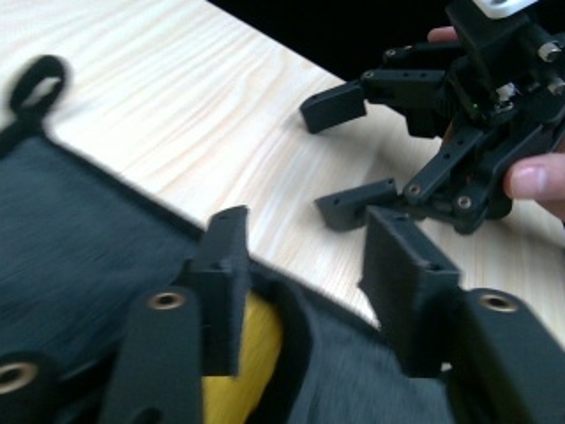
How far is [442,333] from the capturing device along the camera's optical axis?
76mm

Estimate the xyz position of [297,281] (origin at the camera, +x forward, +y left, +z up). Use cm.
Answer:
(17.6, -0.7, -3.2)

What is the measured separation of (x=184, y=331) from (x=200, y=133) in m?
0.177

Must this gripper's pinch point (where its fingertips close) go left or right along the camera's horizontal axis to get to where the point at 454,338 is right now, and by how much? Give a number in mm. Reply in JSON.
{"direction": "right", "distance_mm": 25}

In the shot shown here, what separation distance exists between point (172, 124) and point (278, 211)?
0.080m

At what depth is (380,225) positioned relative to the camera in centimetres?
9.5

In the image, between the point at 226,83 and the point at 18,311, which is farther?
the point at 226,83

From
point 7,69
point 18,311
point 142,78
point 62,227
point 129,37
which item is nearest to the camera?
point 18,311

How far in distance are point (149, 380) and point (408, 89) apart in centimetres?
22.0

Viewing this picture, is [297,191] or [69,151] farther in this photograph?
[297,191]

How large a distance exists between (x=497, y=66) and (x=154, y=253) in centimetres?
17.2

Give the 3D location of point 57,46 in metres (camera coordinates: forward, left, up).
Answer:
(0.223, 0.134, 0.098)

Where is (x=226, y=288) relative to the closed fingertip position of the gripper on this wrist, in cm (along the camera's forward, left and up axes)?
(-3.9, 1.8, -0.7)

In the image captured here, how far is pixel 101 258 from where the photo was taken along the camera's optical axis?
0.149 m

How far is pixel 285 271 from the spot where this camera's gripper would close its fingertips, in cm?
7.3

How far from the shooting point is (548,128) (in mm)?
171

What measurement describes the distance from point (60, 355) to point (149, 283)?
38mm

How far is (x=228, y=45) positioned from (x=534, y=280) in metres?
0.270

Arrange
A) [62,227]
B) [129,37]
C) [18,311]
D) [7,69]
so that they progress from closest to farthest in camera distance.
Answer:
[18,311] < [62,227] < [7,69] < [129,37]

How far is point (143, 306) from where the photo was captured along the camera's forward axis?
0.216ft

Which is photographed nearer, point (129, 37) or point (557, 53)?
point (557, 53)

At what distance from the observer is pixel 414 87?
22.3cm

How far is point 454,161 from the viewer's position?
0.176m

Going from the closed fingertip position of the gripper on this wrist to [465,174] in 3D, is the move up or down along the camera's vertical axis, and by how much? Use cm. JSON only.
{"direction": "up", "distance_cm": 2.5}

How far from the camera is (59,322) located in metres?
0.130

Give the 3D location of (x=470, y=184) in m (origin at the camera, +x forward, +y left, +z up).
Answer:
(0.171, -0.083, 0.012)

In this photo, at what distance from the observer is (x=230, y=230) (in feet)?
0.295
